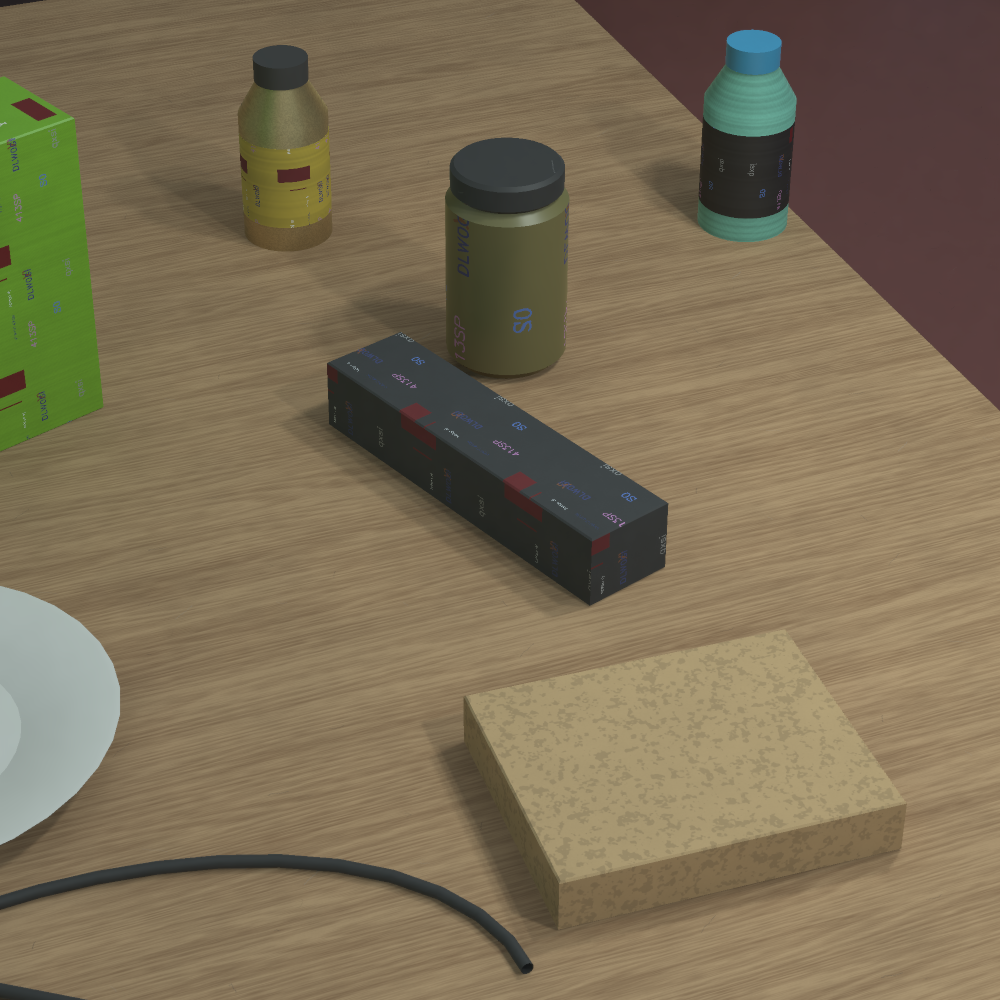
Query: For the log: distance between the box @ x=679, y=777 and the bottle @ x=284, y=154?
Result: About 0.51m
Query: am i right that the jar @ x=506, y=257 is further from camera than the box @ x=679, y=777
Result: Yep
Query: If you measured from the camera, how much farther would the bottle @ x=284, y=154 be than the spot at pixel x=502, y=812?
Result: About 0.35m
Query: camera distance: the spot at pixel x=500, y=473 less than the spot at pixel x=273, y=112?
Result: Yep
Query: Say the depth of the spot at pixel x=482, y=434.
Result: About 1.20m
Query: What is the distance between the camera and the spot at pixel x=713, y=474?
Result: About 1.24m
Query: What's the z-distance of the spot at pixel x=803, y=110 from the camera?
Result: About 3.20m
